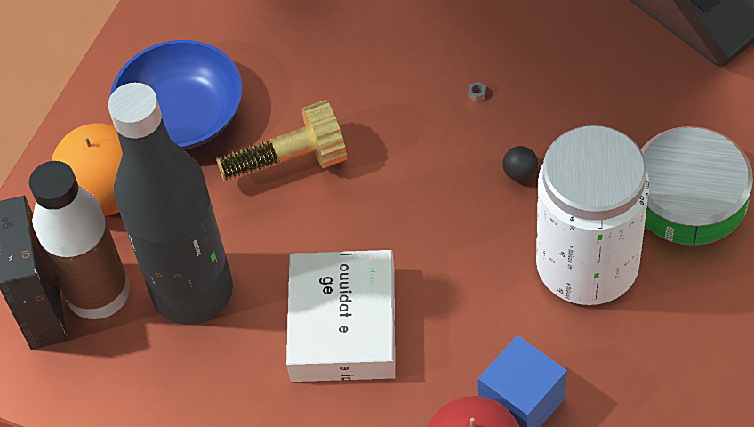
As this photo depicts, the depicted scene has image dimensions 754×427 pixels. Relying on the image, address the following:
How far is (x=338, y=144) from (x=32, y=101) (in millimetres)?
1280

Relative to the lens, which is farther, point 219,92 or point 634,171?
point 219,92

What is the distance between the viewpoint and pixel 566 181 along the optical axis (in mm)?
1120

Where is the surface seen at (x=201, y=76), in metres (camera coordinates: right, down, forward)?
(-0.137, -0.106, 1.337)

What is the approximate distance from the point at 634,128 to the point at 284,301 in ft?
0.969

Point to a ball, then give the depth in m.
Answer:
[520,164], 1.253 m

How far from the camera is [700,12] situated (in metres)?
1.331

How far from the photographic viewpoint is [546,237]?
116.5cm

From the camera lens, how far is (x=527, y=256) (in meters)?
1.239

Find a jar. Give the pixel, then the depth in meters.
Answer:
(591, 214), 1.113 meters

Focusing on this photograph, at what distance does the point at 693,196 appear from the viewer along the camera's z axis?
47.88 inches

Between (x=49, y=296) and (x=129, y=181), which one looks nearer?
(x=129, y=181)

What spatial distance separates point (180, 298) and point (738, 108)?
0.444 meters

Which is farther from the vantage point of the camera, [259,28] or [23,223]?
[259,28]

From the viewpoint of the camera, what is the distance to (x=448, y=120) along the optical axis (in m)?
1.307

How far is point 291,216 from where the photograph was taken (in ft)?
4.170

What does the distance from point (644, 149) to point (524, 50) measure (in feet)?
0.486

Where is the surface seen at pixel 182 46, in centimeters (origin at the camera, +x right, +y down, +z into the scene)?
(-15.1, -12.9, 133.2)

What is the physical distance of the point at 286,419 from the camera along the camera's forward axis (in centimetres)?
118.3
